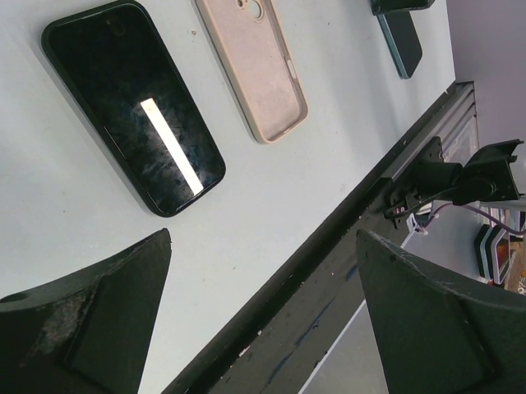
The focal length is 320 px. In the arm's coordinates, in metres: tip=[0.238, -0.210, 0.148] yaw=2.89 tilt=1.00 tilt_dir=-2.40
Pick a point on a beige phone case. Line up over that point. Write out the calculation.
Beige phone case: at (243, 28)
Where the gripper would land: (155, 210)
Offset right in the picture ≈ 0.091 m
Offset up in the picture ≈ 0.162 m
Picture right, in the arm's axes = (cos(yaw), sin(yaw)) = (cos(2.89), sin(2.89)) = (-0.969, 0.249)
Picture up, in the arm's axes = (-sin(yaw), cos(yaw)) = (-0.249, -0.969)
Move = offset right * picture right + offset up * picture up = 0.091 * (-0.969, 0.249) + 0.162 * (-0.249, -0.969) = (-0.129, -0.134) m
Goal = tip + move = (0.238, -0.210) + (-0.129, -0.134) = (0.109, -0.344) m
Distance to move = sqrt((-0.129)^2 + (-0.134)^2) = 0.186 m
Lined up to begin with (within 0.02 m)? 0.186 >= 0.02, so no
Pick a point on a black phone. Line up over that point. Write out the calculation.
Black phone: at (107, 51)
Where the gripper would land: (155, 210)
Offset right in the picture ≈ -0.030 m
Offset up in the picture ≈ 0.113 m
Picture right, in the arm's axes = (cos(yaw), sin(yaw)) = (cos(2.89), sin(2.89)) = (-0.969, 0.249)
Picture up, in the arm's axes = (-sin(yaw), cos(yaw)) = (-0.249, -0.969)
Move = offset right * picture right + offset up * picture up = -0.030 * (-0.969, 0.249) + 0.113 * (-0.249, -0.969) = (0.001, -0.117) m
Goal = tip + move = (0.238, -0.210) + (0.001, -0.117) = (0.239, -0.327) m
Distance to move = sqrt(0.001^2 + (-0.117)^2) = 0.117 m
Lined up to begin with (within 0.02 m)? 0.117 >= 0.02, so no
